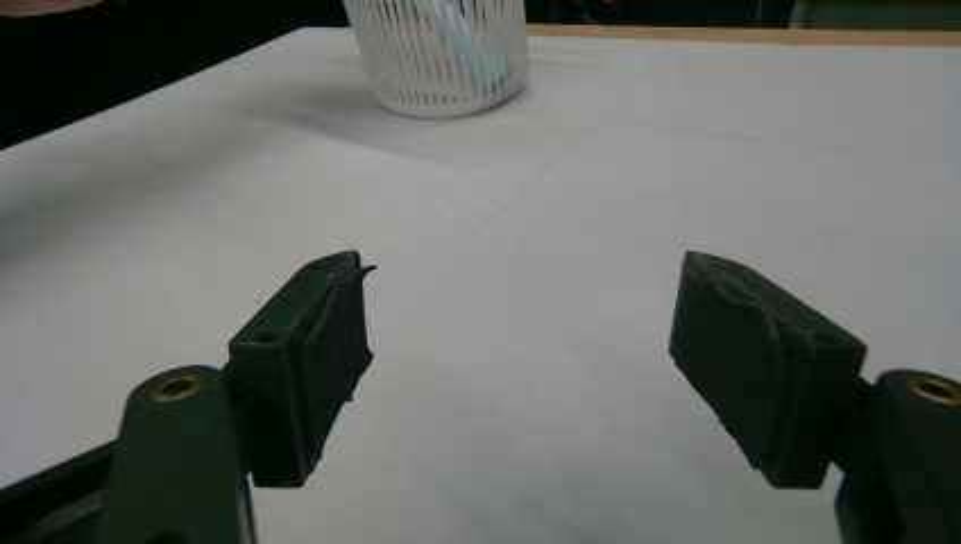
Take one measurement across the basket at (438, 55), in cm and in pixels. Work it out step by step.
True size ≈ 11.8 cm
Edge pixels: (363, 60), (526, 60)
Size in the image = 526 − 363 = 163 px
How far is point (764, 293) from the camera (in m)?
0.083
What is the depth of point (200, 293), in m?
0.242
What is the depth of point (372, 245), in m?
0.248
